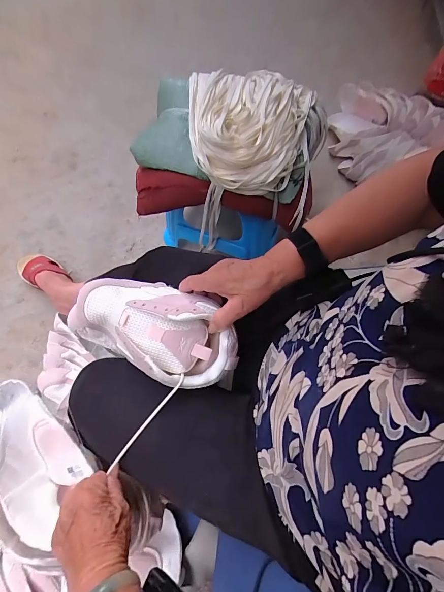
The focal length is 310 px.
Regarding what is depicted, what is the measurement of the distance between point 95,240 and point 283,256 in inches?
26.78

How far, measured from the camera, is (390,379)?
0.224 m

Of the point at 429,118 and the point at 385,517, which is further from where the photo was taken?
the point at 429,118

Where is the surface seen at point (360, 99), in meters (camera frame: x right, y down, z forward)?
(0.479, -0.681, 1.088)

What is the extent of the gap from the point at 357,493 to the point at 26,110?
1.434 metres

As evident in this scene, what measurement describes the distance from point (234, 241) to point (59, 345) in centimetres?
45.8

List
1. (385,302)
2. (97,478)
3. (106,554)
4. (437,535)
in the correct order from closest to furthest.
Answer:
1. (437,535)
2. (385,302)
3. (106,554)
4. (97,478)

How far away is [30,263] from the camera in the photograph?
0.823 metres

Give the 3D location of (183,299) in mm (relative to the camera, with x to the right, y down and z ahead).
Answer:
(-48, 5, 395)

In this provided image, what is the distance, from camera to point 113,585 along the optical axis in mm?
267

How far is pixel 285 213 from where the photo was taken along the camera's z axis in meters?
0.658

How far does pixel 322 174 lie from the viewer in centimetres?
109.0

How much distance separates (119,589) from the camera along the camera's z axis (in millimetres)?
266

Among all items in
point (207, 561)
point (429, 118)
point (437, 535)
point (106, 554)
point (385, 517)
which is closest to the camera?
point (437, 535)

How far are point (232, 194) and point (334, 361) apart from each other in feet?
1.409

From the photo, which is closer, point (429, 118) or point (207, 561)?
point (207, 561)

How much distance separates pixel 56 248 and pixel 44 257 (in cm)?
8.2

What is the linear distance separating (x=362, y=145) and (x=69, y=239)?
934mm

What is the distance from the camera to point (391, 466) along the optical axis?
181 mm

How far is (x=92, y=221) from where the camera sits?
38.69 inches

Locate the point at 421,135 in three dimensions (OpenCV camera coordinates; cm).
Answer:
(62.1, -49.9, 97.6)

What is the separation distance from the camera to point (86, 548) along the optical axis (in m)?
0.291

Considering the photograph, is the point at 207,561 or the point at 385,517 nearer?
the point at 385,517
